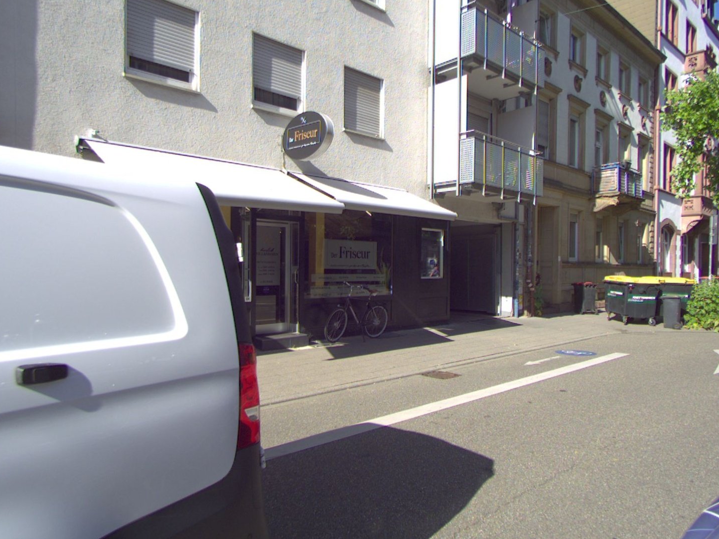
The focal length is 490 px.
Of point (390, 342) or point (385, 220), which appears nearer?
point (390, 342)

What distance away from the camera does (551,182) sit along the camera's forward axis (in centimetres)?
1624

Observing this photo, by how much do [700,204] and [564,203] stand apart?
14.3 m

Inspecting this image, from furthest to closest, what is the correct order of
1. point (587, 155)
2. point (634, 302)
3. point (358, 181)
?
point (587, 155) → point (634, 302) → point (358, 181)

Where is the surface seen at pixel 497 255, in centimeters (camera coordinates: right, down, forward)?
(420, -41, 1544)

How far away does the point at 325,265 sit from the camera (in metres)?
10.1

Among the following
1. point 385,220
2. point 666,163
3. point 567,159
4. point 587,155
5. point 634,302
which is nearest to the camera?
point 385,220

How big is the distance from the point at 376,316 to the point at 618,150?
15.3 metres

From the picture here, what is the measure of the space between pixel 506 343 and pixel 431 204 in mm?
3166

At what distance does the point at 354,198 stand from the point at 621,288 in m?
10.4

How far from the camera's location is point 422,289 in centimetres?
1219

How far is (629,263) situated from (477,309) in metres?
9.16

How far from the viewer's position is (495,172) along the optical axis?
11822 mm

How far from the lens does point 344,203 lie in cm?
804

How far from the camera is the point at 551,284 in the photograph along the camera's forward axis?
17.4 meters

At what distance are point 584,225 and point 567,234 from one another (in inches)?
58.1

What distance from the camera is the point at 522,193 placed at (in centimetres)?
1284

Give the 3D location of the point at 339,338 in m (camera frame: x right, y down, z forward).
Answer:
(-0.39, 1.35, 9.97)

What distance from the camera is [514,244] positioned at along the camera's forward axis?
1524 cm

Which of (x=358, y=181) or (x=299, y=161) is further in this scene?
(x=358, y=181)

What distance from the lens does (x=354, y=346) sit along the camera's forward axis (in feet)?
30.5

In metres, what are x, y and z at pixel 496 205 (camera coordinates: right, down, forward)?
(3.90, -1.76, 14.42)

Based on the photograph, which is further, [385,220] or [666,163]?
[666,163]
